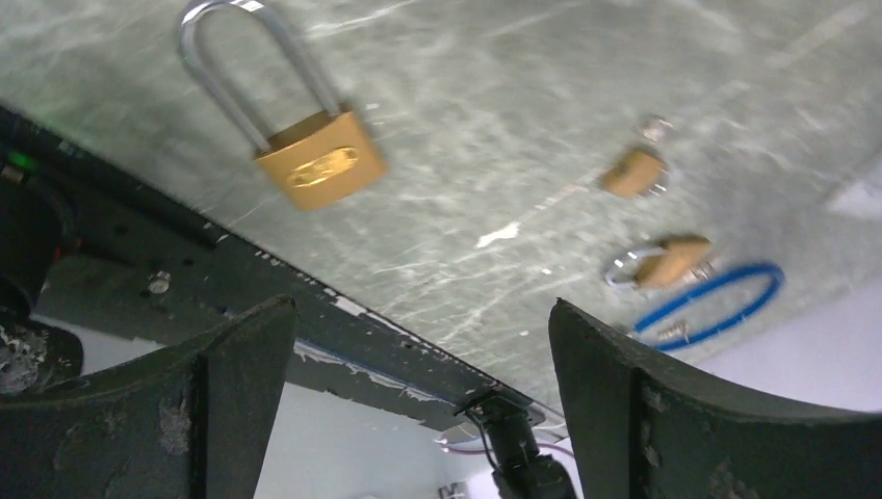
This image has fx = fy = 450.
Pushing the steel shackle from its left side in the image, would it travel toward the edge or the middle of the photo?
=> the middle
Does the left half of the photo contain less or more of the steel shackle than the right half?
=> more
